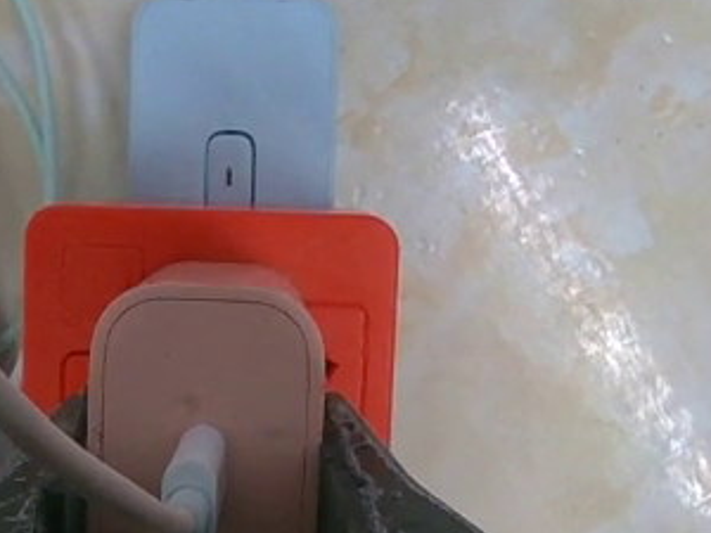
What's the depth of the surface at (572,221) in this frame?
About 251 millimetres

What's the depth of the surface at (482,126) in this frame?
About 248 millimetres

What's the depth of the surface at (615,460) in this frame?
About 257 millimetres

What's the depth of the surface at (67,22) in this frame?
About 238 millimetres

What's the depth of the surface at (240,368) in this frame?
About 120 millimetres

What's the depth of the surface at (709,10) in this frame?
About 250 millimetres

